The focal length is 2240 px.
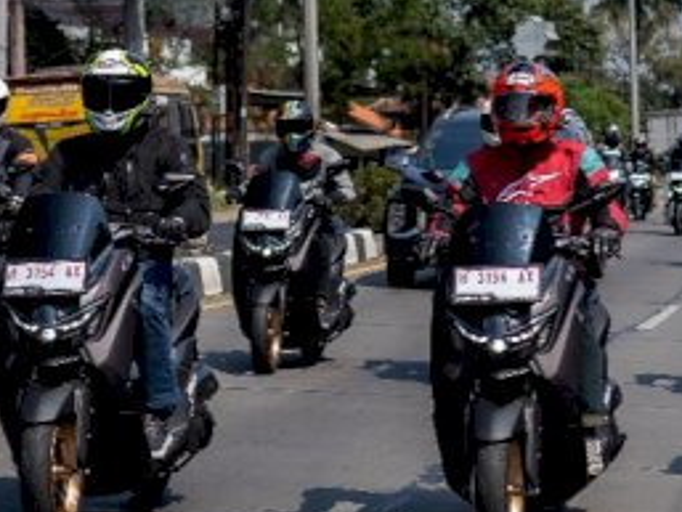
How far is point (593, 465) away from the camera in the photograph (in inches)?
336

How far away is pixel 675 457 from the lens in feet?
36.7

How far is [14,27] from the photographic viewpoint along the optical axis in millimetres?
35509

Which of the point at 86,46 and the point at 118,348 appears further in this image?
the point at 86,46

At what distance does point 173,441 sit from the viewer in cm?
883

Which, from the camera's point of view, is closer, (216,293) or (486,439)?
(486,439)

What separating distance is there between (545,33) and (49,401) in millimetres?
29511

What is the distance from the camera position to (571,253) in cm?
855

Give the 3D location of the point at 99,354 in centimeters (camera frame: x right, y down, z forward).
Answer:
(-90, 37, 834)

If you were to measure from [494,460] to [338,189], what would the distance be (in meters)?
8.53

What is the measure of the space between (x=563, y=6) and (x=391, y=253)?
1971 inches

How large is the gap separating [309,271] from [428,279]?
8.52m

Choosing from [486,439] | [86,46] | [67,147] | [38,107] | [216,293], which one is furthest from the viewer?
[86,46]

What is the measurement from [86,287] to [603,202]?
206 cm

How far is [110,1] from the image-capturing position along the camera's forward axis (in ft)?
240

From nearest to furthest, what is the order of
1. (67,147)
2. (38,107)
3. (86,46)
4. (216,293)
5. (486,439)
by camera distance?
(486,439) < (67,147) < (216,293) < (38,107) < (86,46)

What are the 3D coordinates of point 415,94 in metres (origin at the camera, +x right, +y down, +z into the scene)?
(2.20, -4.80, 66.36)

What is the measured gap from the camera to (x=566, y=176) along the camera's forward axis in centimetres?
926

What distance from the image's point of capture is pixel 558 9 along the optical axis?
7192 centimetres

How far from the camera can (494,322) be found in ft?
26.0

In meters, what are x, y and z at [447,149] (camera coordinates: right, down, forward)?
(1.16, -1.16, 24.53)

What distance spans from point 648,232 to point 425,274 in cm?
1465
